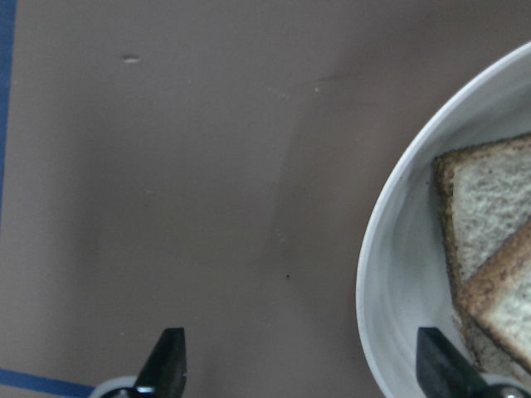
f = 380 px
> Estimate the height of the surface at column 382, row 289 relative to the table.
0.015 m
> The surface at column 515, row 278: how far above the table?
0.036 m
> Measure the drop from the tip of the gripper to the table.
0.028 m
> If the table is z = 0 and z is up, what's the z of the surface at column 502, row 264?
0.032 m
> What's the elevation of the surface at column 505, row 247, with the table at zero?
0.028 m
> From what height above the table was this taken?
0.166 m
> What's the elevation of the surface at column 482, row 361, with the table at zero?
0.020 m
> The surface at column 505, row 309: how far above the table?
0.039 m
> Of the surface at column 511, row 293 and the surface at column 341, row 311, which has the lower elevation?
the surface at column 341, row 311
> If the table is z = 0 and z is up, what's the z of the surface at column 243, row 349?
0.000 m
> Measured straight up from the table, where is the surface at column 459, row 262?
0.021 m
